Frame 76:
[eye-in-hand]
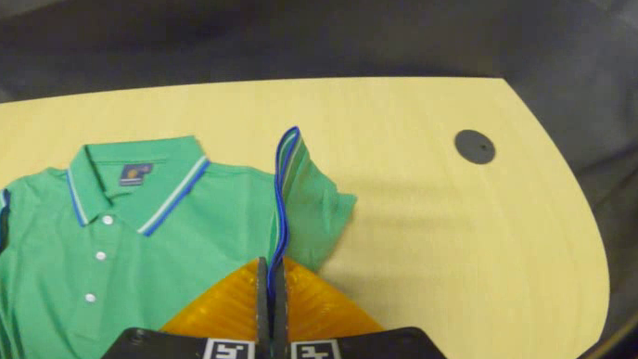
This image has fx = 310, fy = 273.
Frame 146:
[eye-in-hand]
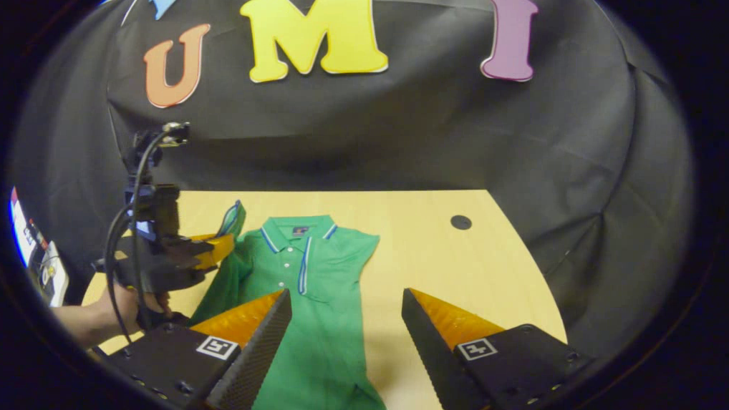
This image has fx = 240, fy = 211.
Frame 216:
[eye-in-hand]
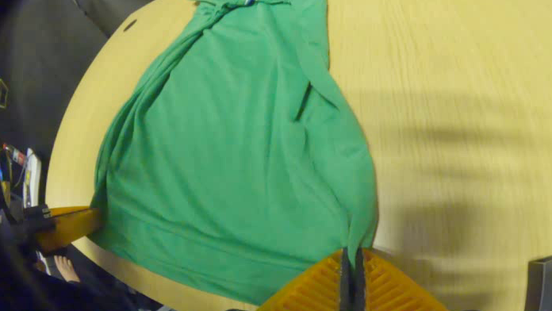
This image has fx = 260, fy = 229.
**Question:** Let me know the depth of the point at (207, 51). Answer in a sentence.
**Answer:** The distance between the lens and the point at (207, 51) is 28.1 cm.

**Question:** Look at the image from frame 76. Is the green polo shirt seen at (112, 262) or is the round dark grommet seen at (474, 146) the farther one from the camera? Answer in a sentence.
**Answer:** Checking the green polo shirt seen at (112, 262) against the round dark grommet seen at (474, 146), the farther from the camera turns out to be the round dark grommet.

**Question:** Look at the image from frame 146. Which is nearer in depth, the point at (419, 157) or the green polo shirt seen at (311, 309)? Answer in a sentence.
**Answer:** When the point at (419, 157) and the green polo shirt seen at (311, 309) are compared by distance to the camera, the closer is the green polo shirt seen at (311, 309).

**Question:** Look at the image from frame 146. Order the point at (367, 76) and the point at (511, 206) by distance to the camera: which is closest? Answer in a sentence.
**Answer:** Out of the point at (367, 76) and the point at (511, 206), closest to the camera is the point at (367, 76).

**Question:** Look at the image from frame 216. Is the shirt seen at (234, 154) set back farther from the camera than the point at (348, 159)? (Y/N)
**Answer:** Y

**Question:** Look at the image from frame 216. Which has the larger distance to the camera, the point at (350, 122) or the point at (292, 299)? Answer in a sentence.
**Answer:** Out of the point at (350, 122) and the point at (292, 299), the one further from the camera is the point at (350, 122).

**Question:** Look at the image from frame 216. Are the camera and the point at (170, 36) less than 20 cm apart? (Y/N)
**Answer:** N

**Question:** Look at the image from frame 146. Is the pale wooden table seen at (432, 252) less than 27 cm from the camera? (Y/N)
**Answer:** N

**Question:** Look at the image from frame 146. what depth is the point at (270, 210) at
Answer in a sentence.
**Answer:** The estimated depth of the point at (270, 210) from the camera is 55.1 cm.

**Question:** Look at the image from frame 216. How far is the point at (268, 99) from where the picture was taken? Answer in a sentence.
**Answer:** In camera coordinates, the point at (268, 99) has a depth of 21.3 cm.

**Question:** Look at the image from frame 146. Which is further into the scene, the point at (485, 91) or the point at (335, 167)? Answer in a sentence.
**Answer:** For the point at (485, 91) versus the point at (335, 167), the deeper object is the point at (335, 167).

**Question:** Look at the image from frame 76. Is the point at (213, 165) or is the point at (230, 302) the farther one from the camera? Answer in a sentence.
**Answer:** Looking at the point at (213, 165) and the point at (230, 302), the one further back is the point at (213, 165).

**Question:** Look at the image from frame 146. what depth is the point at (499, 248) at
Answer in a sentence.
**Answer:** The camera is separated from the point at (499, 248) by 43.3 cm.

